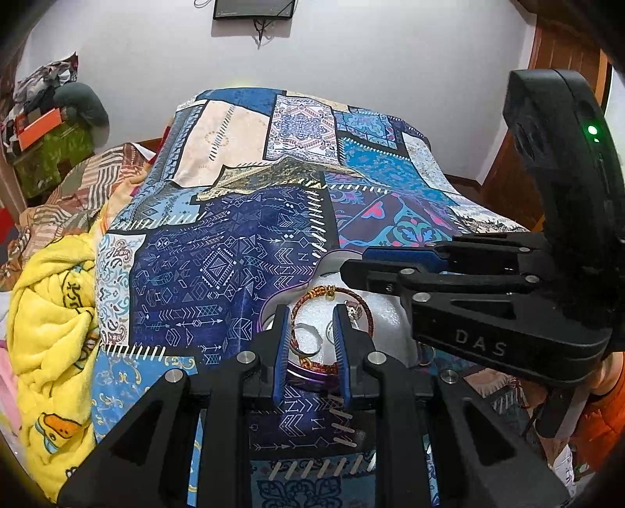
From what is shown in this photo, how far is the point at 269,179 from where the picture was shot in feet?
1.08

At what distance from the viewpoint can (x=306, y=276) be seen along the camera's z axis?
0.641 feet

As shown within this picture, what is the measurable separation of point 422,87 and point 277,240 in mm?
1628

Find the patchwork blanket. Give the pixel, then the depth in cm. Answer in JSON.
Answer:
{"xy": [218, 249], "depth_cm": 19.2}

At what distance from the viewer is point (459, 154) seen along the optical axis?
163.0cm

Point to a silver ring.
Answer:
(304, 338)

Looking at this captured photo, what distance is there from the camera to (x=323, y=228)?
0.746 feet

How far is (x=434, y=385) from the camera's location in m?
0.06

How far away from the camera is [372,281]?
0.12m

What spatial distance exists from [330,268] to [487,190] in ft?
7.54

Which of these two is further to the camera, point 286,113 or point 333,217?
point 286,113

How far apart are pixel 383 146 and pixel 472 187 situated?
1.89 meters

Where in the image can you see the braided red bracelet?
[332, 291]

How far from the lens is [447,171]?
1757mm

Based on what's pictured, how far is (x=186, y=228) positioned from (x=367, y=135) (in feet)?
1.82

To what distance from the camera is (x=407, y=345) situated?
5.47 inches

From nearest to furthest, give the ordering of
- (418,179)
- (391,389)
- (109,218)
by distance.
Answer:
(391,389) < (109,218) < (418,179)

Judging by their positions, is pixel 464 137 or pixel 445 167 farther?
pixel 445 167

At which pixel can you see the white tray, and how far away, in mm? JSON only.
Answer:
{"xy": [384, 312], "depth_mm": 154}

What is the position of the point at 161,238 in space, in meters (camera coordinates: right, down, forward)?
(-0.167, -0.015, 0.225)

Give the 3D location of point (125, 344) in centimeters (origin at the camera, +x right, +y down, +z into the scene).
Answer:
(-18.1, 8.9, 16.6)
